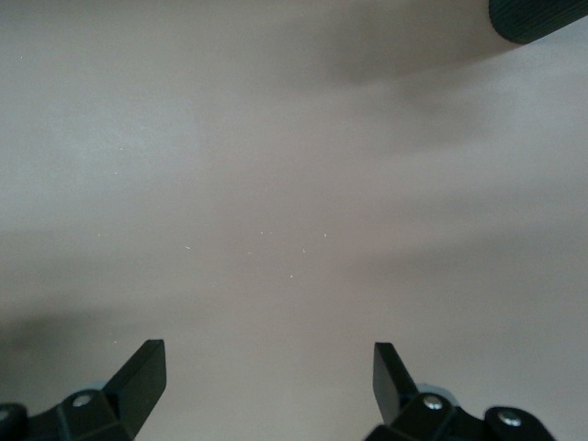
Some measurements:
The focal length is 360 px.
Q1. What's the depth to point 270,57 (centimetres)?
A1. It's 45.9 centimetres away.

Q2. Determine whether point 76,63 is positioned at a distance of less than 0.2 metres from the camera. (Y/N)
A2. N

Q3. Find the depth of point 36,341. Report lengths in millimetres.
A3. It's roughly 548 millimetres from the lens.

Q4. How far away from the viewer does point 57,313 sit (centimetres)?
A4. It's roughly 53.8 centimetres from the lens.

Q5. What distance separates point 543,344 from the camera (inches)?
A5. Depth: 21.1 inches.

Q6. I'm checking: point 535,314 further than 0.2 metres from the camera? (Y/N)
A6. Y

